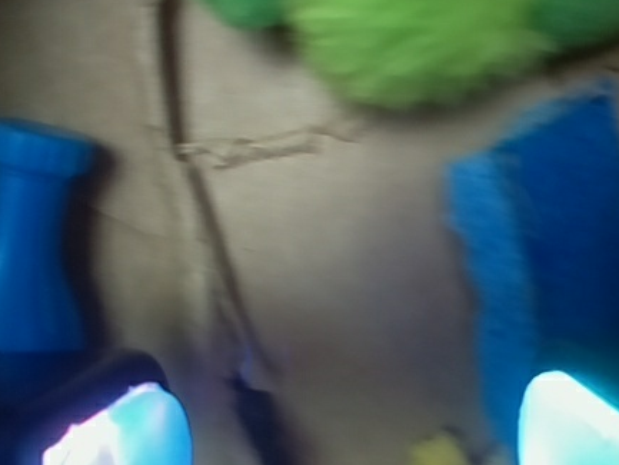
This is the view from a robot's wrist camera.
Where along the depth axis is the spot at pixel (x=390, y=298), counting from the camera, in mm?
The camera is 101mm from the spot at pixel (x=390, y=298).
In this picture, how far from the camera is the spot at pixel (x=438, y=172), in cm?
9.5cm, roughly.
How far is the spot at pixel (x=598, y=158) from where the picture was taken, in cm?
Looks like 7.3cm.
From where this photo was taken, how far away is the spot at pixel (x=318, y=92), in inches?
I'd say 3.7in.
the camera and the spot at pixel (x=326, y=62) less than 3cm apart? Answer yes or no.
no
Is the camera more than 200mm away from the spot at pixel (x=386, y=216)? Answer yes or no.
no
